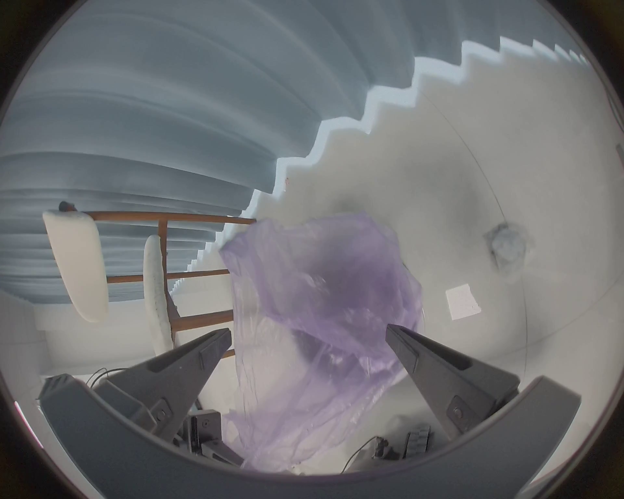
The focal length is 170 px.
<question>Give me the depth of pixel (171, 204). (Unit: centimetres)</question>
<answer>49.2 centimetres</answer>
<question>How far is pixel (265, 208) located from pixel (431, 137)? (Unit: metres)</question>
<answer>0.611 metres</answer>
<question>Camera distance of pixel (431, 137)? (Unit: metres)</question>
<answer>0.308 metres</answer>
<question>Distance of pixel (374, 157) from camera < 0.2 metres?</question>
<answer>no</answer>
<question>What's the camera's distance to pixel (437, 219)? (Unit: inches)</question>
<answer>13.0 inches</answer>
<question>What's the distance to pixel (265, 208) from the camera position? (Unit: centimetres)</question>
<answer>66.9 centimetres</answer>
